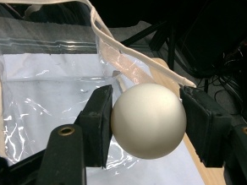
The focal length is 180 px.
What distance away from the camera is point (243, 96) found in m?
1.522

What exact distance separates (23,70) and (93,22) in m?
0.207

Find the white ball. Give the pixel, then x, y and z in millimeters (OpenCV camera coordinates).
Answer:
(148,120), at (11, 12, 82)

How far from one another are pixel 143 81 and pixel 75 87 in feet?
0.562

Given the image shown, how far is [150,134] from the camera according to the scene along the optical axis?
81mm

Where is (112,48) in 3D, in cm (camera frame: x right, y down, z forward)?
(-1.6, -7.0, 29.1)

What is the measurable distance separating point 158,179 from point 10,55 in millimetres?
385

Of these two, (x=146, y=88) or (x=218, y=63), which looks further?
(x=218, y=63)

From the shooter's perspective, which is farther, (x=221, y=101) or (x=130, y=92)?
(x=221, y=101)

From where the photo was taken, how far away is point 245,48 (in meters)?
1.558

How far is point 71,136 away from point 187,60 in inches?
64.76

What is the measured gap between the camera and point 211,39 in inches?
53.47

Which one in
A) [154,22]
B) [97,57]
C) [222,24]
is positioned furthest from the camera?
[154,22]

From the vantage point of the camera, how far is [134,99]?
3.50 inches

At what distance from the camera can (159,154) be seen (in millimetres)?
87

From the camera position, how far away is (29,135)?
1.032 ft

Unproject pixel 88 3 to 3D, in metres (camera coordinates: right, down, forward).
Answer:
(-0.054, -0.137, 0.284)

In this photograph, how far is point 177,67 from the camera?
158.4 cm
